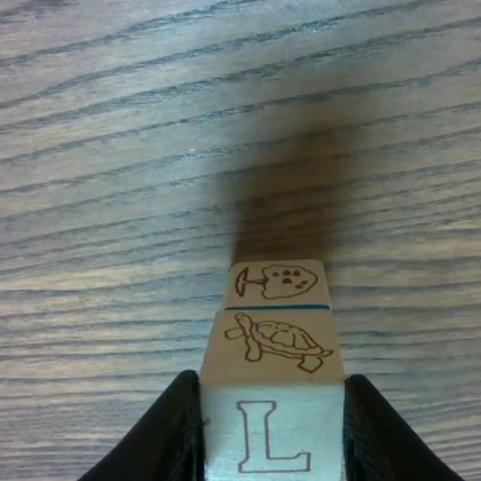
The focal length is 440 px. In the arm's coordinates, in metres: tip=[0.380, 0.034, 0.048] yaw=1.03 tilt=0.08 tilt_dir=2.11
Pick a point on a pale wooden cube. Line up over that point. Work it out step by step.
Pale wooden cube: at (279, 285)
Spot straight below the gripper: (284, 397)
Error right in the picture ≈ 0.000 m
Error up in the picture ≈ 0.008 m
Picture right, in the arm's axes = (cos(yaw), sin(yaw)) = (cos(1.03), sin(1.03)) = (0.515, 0.857)
Picture up, in the arm's axes = (-sin(yaw), cos(yaw)) = (-0.857, 0.515)
Move = error right × picture right + error up × picture up = 0.000 × (0.515, 0.857) + 0.008 × (-0.857, 0.515) = (-0.007, 0.004) m
Target = tip + move = (0.380, 0.034) + (-0.007, 0.004) = (0.373, 0.038) m
Distance to move = √((-0.007)² + 0.004²) = 0.008 m
Lined up already (within 0.02 m)? 0.008 < 0.02, so yes
